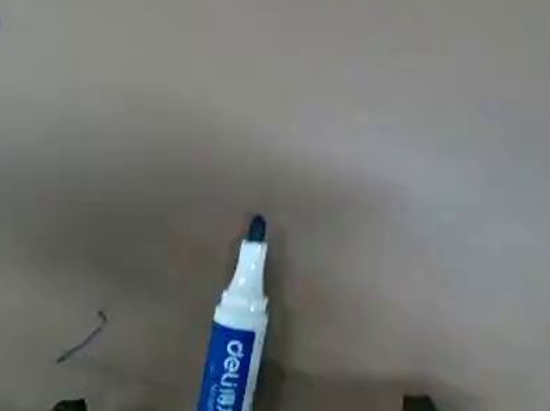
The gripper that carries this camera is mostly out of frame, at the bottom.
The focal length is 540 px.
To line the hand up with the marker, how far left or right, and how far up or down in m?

0.005 m to the left, 0.015 m up

